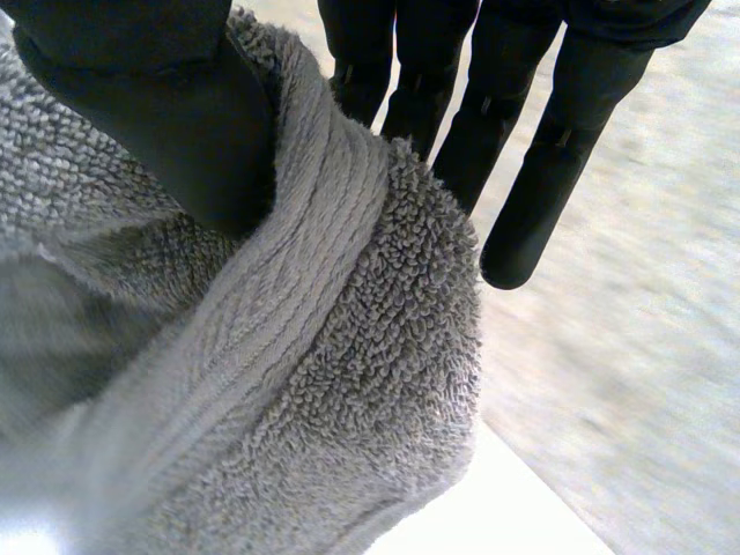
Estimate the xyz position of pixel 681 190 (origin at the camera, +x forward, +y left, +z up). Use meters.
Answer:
(0.541, -0.378, 0.100)

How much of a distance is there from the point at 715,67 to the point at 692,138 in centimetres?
8.0

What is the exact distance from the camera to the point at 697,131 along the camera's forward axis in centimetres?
53.2

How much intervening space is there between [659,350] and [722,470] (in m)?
0.15

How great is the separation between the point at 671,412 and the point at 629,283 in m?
0.17

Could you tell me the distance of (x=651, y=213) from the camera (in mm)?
556

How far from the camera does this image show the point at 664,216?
550 millimetres

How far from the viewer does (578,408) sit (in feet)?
1.98

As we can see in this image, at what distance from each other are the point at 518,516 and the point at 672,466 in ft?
0.71

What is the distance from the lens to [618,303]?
22.68 inches

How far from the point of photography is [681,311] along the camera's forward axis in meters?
0.55

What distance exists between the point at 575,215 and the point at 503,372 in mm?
235

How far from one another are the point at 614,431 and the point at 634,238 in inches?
9.85

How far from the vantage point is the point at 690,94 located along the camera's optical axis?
0.53 metres

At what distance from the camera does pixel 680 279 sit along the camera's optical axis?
1.793 ft

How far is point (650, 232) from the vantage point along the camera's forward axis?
0.56 metres

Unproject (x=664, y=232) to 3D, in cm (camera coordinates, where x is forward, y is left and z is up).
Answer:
(55.1, -36.4, 5.0)

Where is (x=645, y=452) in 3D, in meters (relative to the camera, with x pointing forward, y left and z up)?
(0.572, -0.355, -0.227)
